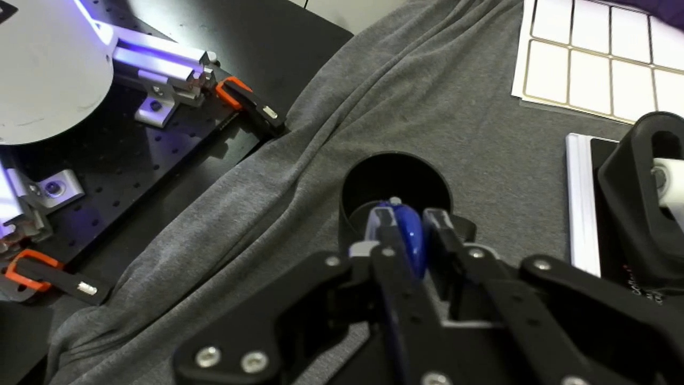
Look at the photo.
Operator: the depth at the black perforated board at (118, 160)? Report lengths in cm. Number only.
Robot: 40.6
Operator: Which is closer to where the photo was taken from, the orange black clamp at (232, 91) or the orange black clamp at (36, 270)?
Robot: orange black clamp at (36, 270)
